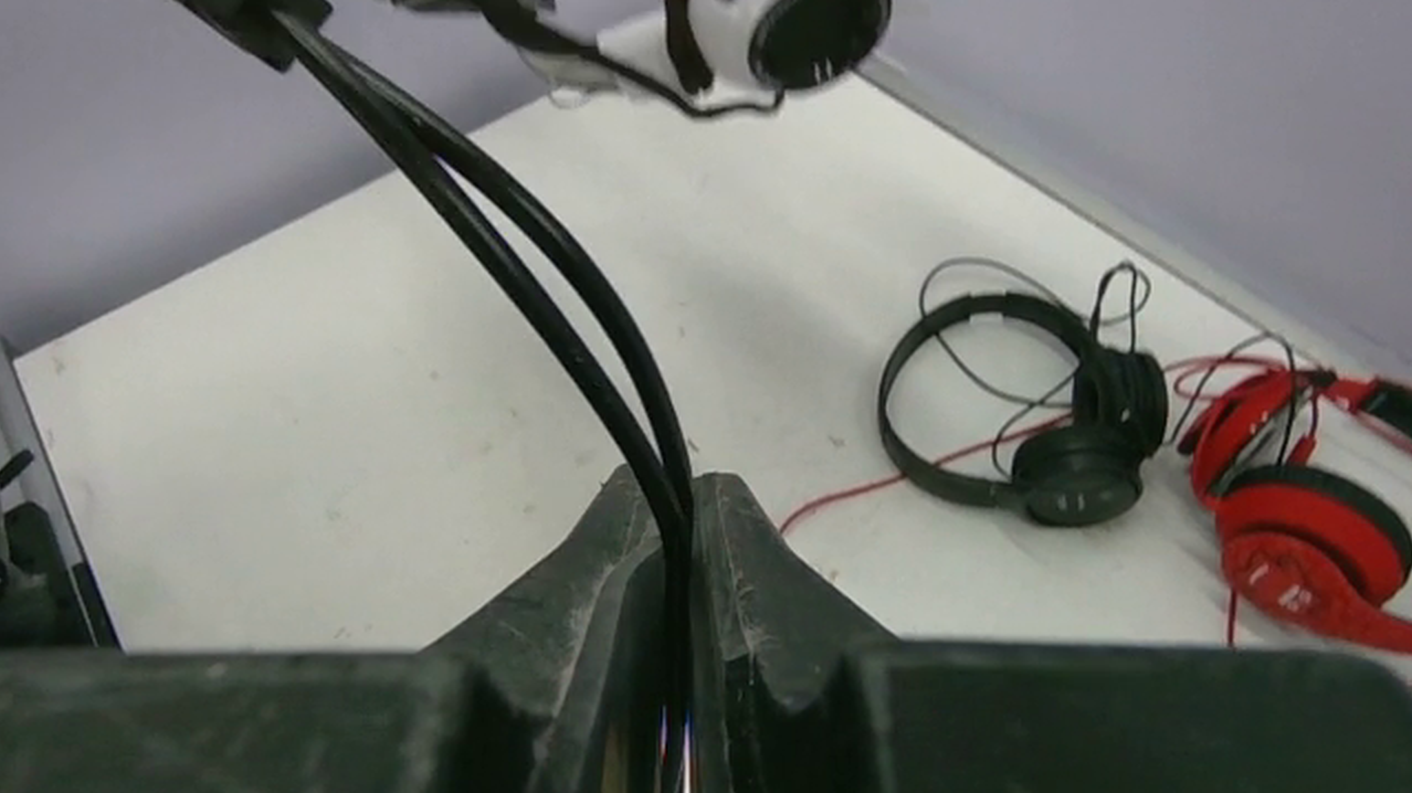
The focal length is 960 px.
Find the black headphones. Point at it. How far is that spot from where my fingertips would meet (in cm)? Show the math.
Where the fingertips would meet: pixel (676, 489), depth ~ 14.9 cm
Black headphones: pixel (1070, 484), depth ~ 52.9 cm
Ahead = object depth - fingertip depth = 52.9 - 14.9 = 38.0 cm
Right of the fingertips ~ 21.0 cm
Down from the fingertips ~ 4.4 cm
Total distance = sqrt(ahead**2 + right**2 + down**2) = sqrt(38.0**2 + 21.0**2 + 4.4**2) = 43.6 cm
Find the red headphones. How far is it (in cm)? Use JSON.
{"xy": [1318, 540], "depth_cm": 46.9}
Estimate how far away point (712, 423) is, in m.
0.63
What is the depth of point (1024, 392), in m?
0.63
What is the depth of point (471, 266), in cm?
74.1
